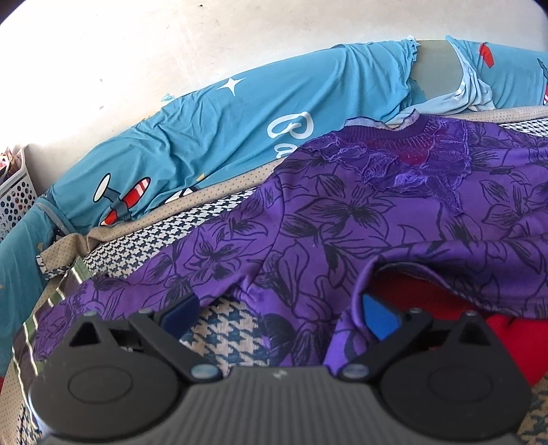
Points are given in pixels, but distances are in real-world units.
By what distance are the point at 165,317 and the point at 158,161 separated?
1.293ft

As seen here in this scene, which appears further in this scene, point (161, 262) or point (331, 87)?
point (331, 87)

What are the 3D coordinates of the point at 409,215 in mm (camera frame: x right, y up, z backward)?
(134, 22, -239)

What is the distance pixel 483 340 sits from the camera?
6.4 cm

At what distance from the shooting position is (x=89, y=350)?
0.191 feet

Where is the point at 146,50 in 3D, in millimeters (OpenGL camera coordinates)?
(-268, 374, -359)

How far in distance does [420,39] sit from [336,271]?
1.656ft

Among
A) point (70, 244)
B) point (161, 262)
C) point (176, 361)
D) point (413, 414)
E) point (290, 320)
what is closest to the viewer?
point (413, 414)

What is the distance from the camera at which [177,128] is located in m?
0.391

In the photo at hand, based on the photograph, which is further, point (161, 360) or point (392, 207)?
point (392, 207)

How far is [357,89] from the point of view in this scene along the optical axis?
36.0 cm

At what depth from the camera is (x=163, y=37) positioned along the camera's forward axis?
0.350m

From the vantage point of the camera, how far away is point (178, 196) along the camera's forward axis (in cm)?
41.7

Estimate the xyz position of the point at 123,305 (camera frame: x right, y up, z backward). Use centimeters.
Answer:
(-18.7, -8.3, -25.5)

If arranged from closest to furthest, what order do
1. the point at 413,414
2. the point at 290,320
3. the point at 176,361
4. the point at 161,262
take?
the point at 413,414 < the point at 176,361 < the point at 290,320 < the point at 161,262

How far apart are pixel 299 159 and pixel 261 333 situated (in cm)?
23.0

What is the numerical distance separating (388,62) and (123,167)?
1.725 feet

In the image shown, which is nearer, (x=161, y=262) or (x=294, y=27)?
(x=161, y=262)

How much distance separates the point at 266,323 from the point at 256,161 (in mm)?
289

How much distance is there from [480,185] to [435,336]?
0.251m

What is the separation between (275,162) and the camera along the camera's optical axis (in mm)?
395

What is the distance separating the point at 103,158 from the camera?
1.342 ft

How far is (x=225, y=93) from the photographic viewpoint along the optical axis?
1.225ft
